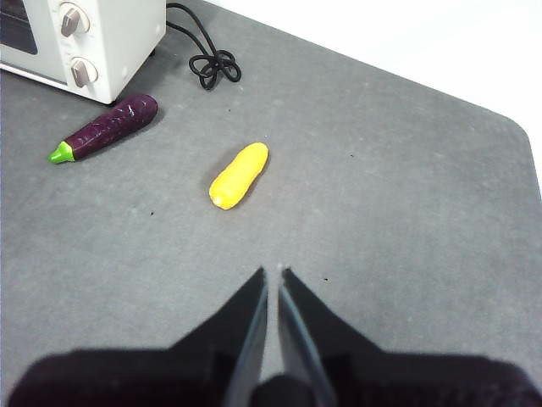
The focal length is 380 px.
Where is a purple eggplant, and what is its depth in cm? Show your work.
Pixel: (106, 127)
Opposite edges: (50, 161), (156, 100)
Apparent size = sqrt((156 - 50)^2 + (161 - 100)^2) = 122 px
Real size: about 16.6 cm
Distance = focal length * real size / apparent size = 380 * 16.6 / 122 = 51.7 cm
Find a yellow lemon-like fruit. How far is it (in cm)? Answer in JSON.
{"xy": [239, 175], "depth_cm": 52.1}
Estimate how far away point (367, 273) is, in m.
0.53
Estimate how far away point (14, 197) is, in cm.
46.5
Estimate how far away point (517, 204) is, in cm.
68.7
